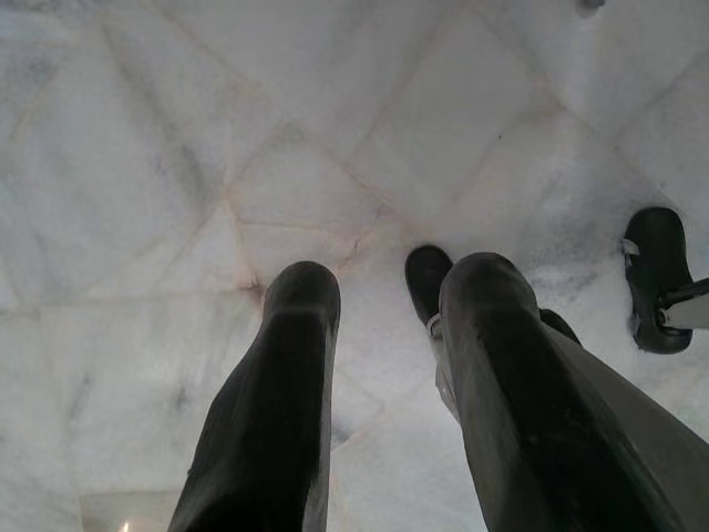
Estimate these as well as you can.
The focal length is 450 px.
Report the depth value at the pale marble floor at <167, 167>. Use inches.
23.4 inches
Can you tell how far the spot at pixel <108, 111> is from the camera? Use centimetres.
58.9 centimetres
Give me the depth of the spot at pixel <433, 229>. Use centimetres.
57.6 centimetres
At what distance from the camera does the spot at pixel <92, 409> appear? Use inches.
25.7 inches
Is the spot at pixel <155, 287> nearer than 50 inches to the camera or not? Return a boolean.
true
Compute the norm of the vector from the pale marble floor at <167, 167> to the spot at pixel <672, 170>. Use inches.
25.1 inches
